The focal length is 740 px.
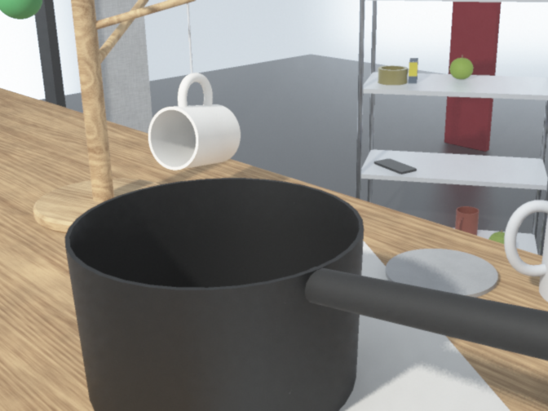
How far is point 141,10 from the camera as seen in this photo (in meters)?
0.795

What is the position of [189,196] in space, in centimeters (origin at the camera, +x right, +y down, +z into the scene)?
(-6.8, -0.8, 60.0)

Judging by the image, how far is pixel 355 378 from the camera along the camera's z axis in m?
0.527

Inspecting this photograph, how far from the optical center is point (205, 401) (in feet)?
1.455

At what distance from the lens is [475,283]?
0.661 metres

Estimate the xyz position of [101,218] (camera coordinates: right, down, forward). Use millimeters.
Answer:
(-126, 9, 550)

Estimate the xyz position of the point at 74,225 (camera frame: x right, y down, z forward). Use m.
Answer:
(-0.136, 0.014, 0.511)

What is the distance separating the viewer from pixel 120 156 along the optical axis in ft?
3.520

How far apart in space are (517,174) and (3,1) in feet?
6.374

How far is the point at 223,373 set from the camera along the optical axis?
1.432ft

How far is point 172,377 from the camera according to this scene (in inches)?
17.33

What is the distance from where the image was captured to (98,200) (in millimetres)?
854

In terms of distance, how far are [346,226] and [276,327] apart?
133 mm

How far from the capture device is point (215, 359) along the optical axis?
1.418ft

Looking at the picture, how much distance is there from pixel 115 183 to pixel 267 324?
1.734ft

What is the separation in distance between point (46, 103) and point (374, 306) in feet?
3.804

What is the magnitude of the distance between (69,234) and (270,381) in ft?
0.545

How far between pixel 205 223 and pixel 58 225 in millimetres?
259
